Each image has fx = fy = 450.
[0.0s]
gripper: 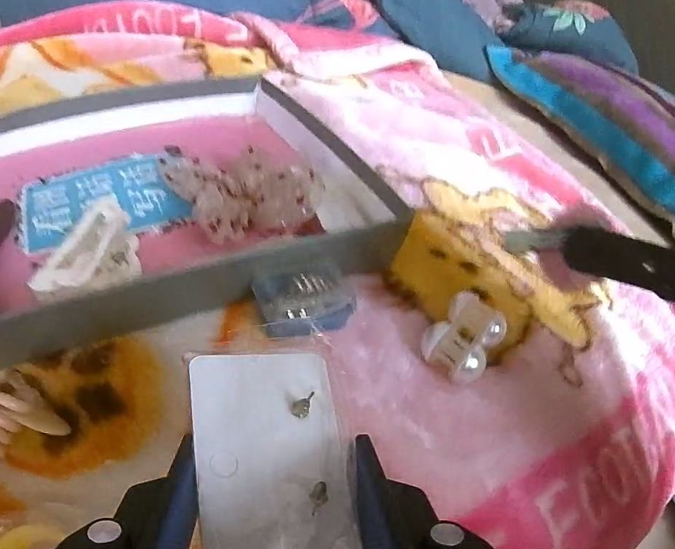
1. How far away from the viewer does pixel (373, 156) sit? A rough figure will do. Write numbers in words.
Thirty-eight centimetres.
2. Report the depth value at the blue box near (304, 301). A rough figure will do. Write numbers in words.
Twenty-two centimetres.
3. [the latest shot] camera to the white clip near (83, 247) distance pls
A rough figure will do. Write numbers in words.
Twenty centimetres.
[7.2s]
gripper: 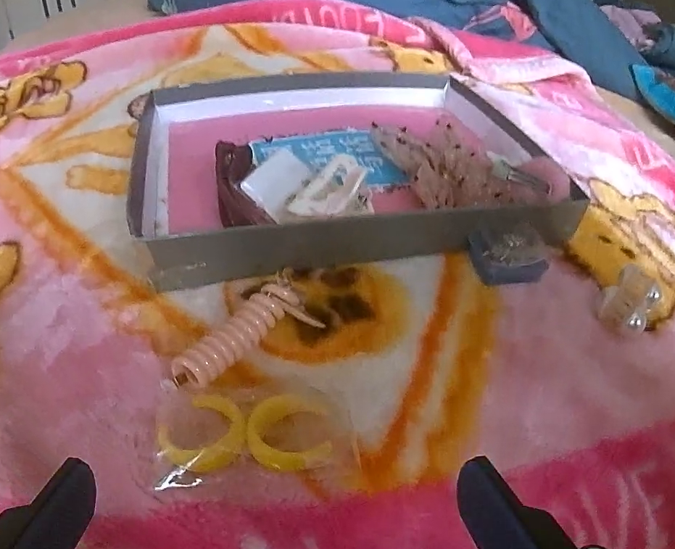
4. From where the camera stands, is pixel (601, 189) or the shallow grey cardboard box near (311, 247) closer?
The shallow grey cardboard box near (311, 247).
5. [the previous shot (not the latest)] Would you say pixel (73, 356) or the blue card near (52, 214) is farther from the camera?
The blue card near (52, 214).
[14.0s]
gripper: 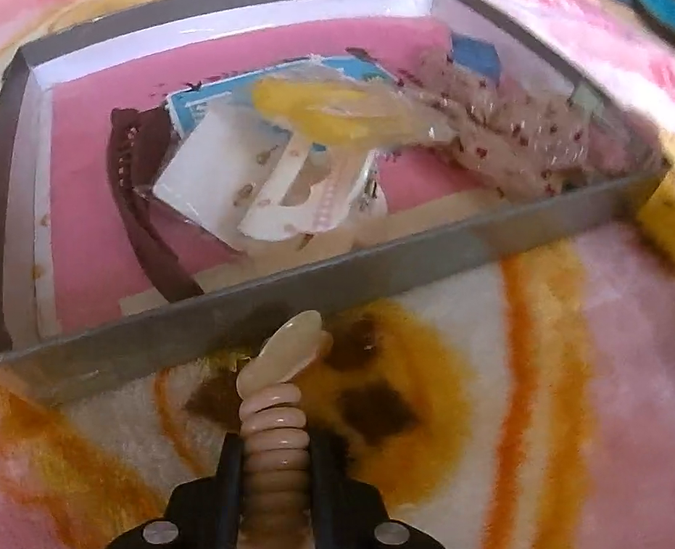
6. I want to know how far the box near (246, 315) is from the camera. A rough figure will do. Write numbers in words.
Twelve centimetres.
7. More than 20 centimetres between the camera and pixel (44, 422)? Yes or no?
No.
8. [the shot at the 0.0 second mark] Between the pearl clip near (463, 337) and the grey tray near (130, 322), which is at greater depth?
The pearl clip.
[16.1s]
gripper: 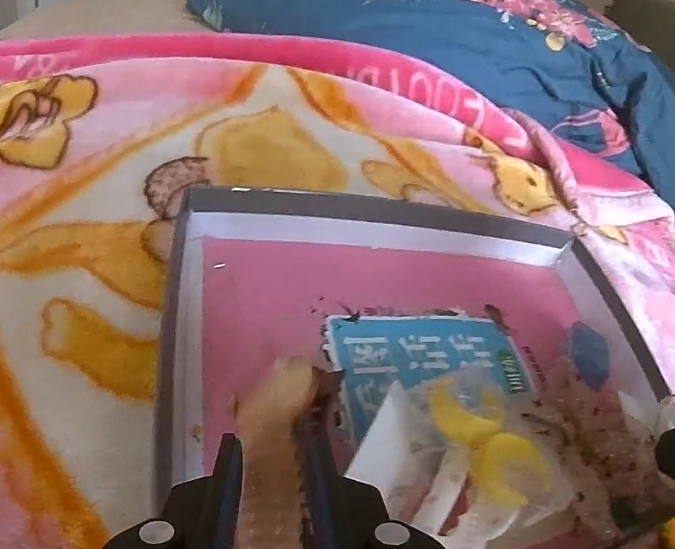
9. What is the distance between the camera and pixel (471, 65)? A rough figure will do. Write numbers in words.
Forty-seven centimetres.
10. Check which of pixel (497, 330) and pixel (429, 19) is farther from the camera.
Pixel (429, 19).
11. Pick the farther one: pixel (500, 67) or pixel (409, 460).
Pixel (500, 67).
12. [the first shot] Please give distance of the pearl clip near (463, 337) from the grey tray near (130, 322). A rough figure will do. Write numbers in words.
Seventeen centimetres.
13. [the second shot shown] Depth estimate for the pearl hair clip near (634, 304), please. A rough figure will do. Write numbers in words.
Twenty-three centimetres.
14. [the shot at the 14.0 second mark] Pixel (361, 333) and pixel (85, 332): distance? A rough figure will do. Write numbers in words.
Eight centimetres.
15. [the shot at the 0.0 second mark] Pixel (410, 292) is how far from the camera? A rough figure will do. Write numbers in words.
Twenty-seven centimetres.
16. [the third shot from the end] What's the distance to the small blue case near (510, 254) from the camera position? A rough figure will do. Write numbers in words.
Twenty-five centimetres.
